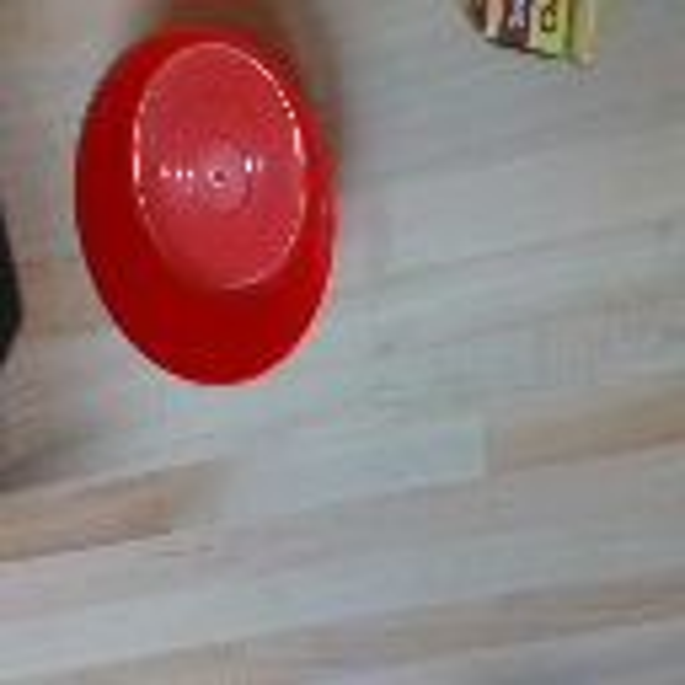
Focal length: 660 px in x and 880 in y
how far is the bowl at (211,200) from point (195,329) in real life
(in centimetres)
5.3 cm
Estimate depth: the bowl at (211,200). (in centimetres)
35.9 cm
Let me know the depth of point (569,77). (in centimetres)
33.6 cm
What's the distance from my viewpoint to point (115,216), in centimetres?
35.0 cm
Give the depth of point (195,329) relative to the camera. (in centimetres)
36.2 cm
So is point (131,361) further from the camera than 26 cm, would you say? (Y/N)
Y
